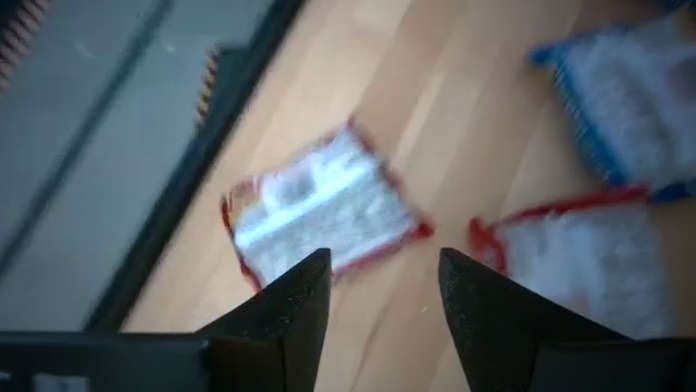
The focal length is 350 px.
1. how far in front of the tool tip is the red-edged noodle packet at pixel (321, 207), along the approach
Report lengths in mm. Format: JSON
{"answer_mm": 146}
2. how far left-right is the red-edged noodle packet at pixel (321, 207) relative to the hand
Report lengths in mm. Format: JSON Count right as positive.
{"right_mm": -33}
